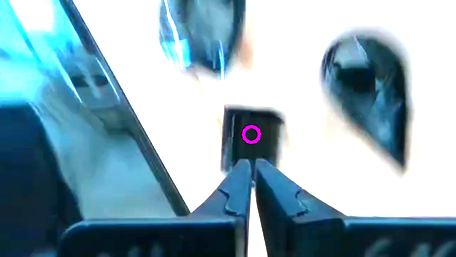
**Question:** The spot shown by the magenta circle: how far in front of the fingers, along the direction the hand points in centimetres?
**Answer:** Looks like 8.6 centimetres.

